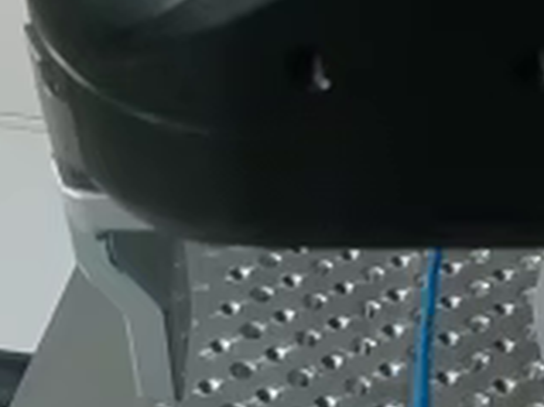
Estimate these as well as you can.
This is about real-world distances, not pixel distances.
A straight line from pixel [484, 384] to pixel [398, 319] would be 41 mm long.
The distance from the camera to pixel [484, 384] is 352 mm.
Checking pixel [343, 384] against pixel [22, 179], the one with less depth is pixel [343, 384].
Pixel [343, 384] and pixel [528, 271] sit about 97 mm from each other.
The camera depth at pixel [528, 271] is 400 mm.
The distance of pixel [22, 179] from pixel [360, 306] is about 1268 mm.
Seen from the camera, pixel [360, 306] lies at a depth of 381 mm.
